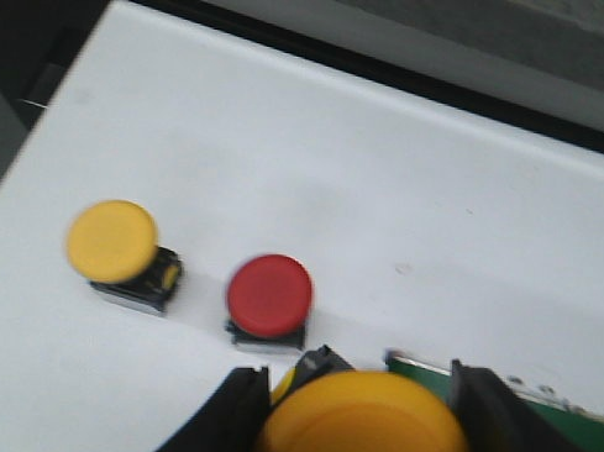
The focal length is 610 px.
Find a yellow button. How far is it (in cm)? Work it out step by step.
Position in the image: (113, 237)
Endpoints: (112, 200), (112, 282)
Span in the image = 282 - 200 = 82 px
Physical span: about 3.7 cm
Distance from the camera = focal length * physical span / span in the image = 610 * 3.7 / 82 = 27.5 cm
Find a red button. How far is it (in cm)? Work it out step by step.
Position in the image: (269, 293)
Endpoints: (226, 296), (311, 296)
Span in the image = 311 - 226 = 85 px
Physical span: about 3.6 cm
Distance from the camera = focal length * physical span / span in the image = 610 * 3.6 / 85 = 25.8 cm
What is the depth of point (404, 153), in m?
0.376
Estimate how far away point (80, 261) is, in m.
0.256
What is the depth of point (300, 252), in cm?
34.8
